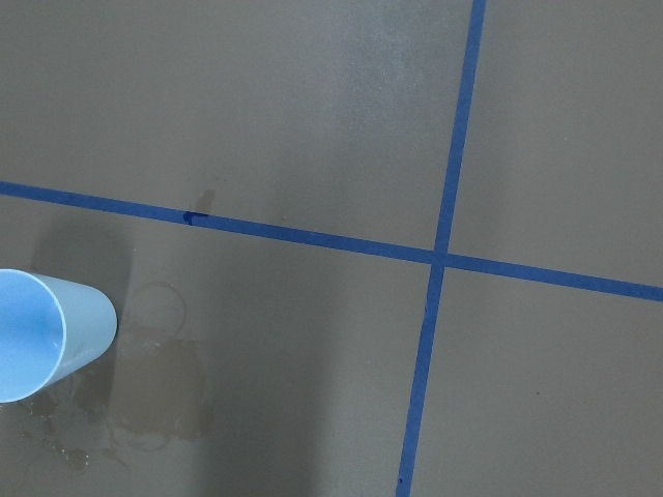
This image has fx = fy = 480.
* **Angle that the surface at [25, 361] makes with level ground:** 86 degrees
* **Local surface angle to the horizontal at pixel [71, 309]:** 83 degrees
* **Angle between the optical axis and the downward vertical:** 4 degrees
